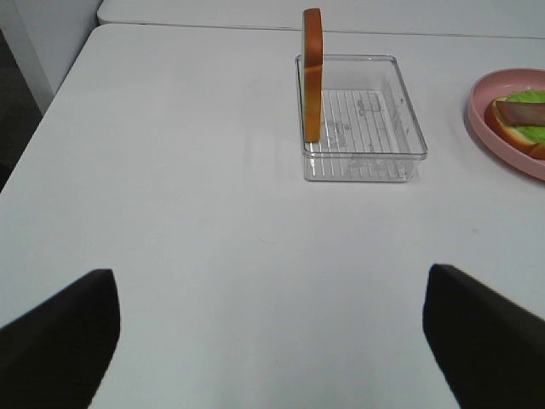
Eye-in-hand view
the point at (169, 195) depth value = 458 mm.
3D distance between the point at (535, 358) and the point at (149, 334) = 332 mm.
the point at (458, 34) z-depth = 702 mm.
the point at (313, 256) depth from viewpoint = 414 mm.
